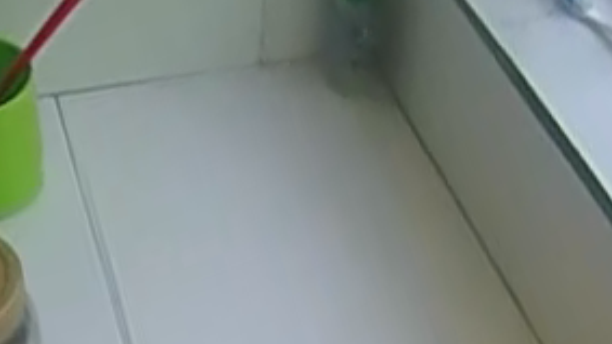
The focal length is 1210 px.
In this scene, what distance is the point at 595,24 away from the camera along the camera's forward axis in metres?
0.724

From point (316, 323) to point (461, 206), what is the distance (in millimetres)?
171

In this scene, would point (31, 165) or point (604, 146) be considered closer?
point (604, 146)

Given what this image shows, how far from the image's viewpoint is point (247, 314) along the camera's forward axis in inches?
40.67

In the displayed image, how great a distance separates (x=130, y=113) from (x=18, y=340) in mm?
365

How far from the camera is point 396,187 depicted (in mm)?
947

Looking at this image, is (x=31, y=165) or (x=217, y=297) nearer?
(x=31, y=165)

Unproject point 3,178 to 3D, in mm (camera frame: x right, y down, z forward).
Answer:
(-195, 4, 772)

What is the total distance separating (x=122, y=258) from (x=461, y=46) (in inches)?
13.63

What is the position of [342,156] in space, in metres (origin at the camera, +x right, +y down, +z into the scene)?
(0.028, -0.012, 0.945)

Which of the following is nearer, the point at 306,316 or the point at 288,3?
the point at 288,3

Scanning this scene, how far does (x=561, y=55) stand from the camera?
0.699m

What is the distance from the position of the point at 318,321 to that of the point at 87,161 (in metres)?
0.242

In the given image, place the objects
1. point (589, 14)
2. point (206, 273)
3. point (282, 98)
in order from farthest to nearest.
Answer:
1. point (206, 273)
2. point (282, 98)
3. point (589, 14)

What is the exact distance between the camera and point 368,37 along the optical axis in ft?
2.815

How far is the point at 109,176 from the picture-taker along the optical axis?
954 millimetres

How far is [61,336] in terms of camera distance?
0.773 metres

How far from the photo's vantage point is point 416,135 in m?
0.915

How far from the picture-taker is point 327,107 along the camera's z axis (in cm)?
91.6

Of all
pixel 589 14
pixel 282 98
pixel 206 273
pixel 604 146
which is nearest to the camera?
pixel 604 146

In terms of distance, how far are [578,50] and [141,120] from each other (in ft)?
1.153

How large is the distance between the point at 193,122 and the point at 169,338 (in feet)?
0.737

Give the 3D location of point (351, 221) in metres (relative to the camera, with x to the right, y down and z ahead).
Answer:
(0.036, 0.040, 0.984)
